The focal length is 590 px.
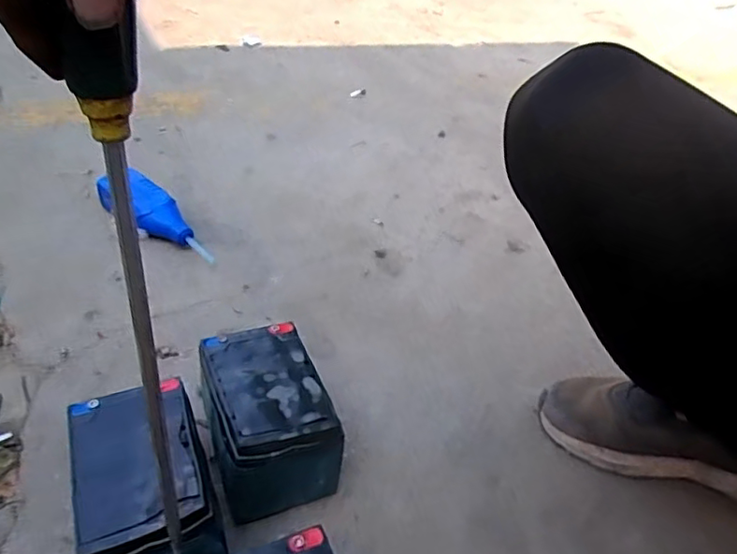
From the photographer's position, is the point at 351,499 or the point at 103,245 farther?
the point at 103,245

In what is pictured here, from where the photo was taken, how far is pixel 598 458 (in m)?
0.62

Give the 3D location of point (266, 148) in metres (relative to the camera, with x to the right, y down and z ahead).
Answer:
(-0.194, -0.244, 1.123)

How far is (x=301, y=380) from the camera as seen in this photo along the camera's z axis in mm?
548

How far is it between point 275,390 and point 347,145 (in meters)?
0.72

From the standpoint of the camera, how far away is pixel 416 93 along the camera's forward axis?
141.7 cm

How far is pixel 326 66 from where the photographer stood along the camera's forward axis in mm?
1464

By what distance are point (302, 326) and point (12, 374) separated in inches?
12.82

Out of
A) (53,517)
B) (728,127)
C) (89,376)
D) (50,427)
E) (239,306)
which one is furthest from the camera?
(239,306)

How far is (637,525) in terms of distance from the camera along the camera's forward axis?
58.6cm

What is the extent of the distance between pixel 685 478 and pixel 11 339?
2.497 feet

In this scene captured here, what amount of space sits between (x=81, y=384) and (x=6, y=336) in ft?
0.44

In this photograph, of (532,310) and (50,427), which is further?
(532,310)

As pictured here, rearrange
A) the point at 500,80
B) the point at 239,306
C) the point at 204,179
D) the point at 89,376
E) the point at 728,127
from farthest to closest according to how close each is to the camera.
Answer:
1. the point at 500,80
2. the point at 204,179
3. the point at 239,306
4. the point at 89,376
5. the point at 728,127

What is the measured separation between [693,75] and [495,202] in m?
1.14

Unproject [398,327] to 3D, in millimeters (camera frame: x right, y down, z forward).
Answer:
(40, 65, 772)

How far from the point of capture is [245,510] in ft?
1.75

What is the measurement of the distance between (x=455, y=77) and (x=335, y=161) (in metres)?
0.58

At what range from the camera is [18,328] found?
2.320 feet

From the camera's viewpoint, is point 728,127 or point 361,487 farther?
point 361,487

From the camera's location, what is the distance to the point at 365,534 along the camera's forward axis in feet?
1.77

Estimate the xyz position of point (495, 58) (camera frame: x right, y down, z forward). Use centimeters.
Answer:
(35.3, -60.8, 164.7)

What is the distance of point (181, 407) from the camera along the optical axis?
1.679 feet
